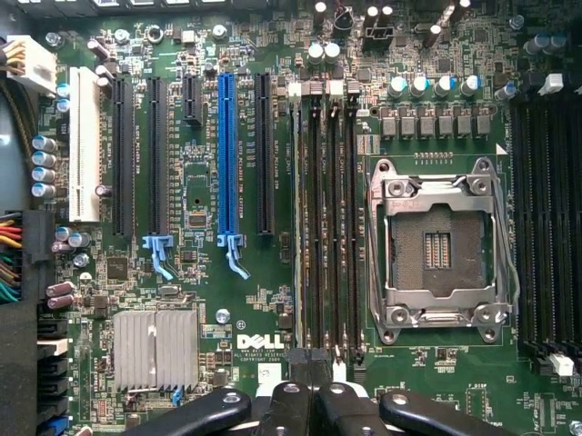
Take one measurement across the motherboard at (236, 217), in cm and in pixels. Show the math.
Actual size ≈ 28.7 cm
Edge pixels: (55, 217), (562, 217)
Size in the image = 562 - 55 = 507 px
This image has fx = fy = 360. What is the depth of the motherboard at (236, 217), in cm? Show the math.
Distance = focal length * actual size / size in the image = 360 * 28.7 / 507 = 20.4 cm
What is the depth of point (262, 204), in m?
0.200
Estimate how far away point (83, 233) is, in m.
0.204
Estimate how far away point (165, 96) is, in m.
0.207
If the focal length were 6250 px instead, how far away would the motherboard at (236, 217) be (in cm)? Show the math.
Distance = focal length * actual size / size in the image = 6250 * 28.7 / 507 = 353.8 cm
